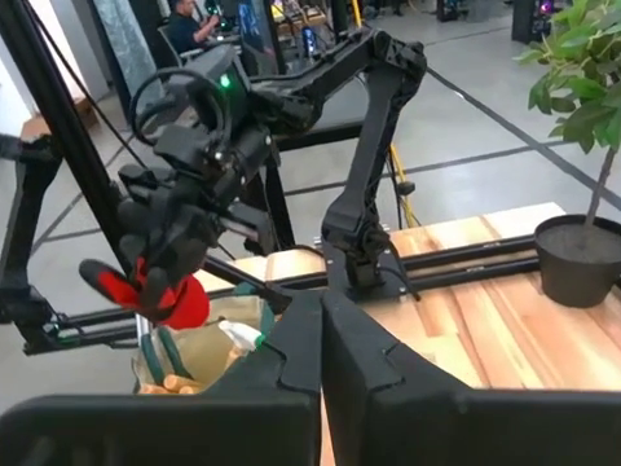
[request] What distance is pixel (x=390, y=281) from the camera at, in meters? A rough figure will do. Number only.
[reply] 0.7
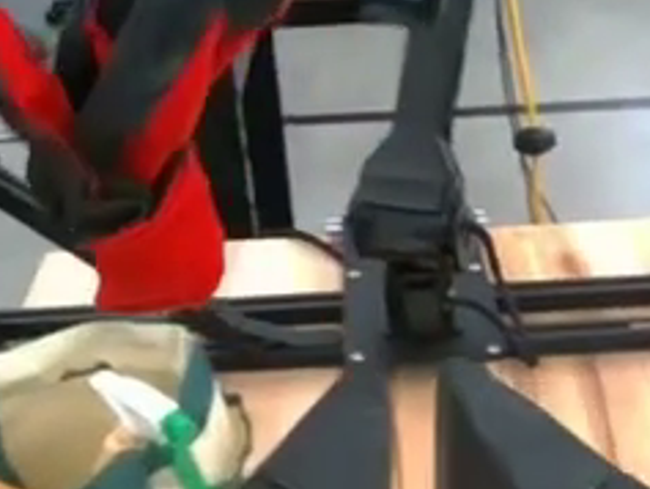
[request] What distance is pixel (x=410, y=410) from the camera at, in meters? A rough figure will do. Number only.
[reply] 0.7
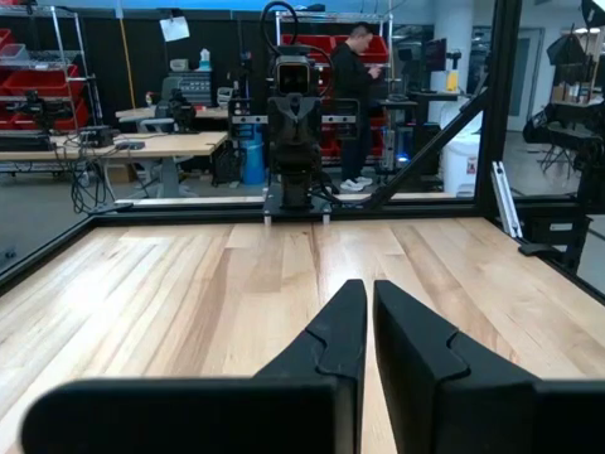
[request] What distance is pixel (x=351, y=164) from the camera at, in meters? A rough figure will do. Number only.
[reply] 4.4
